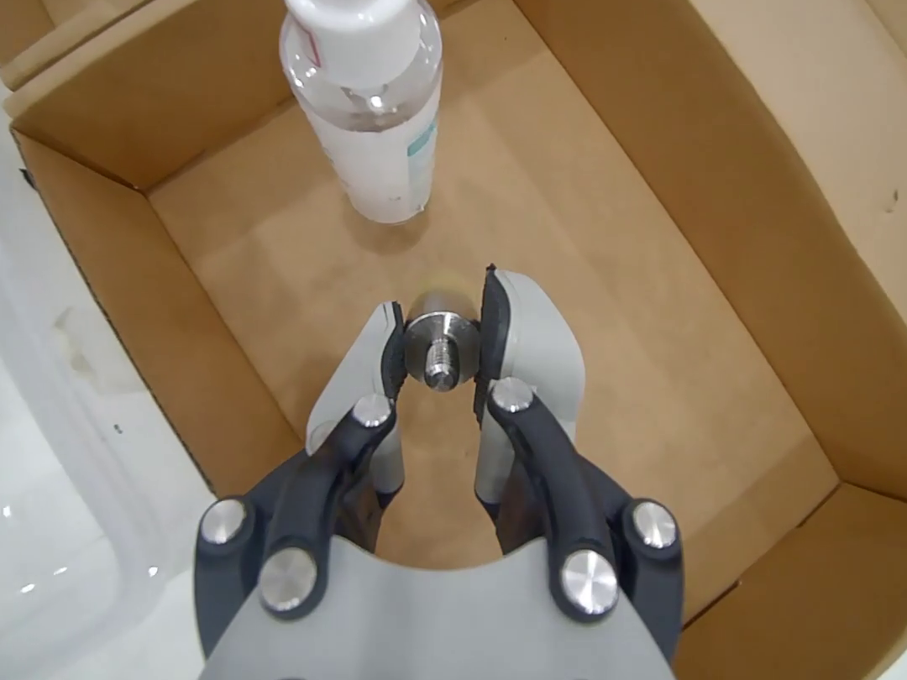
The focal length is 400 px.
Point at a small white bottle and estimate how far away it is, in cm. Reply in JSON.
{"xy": [359, 38], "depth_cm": 7.7}
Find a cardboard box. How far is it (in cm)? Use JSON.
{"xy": [684, 127], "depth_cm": 16.1}
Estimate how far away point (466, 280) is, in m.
0.185
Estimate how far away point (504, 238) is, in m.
0.187
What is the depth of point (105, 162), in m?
0.154
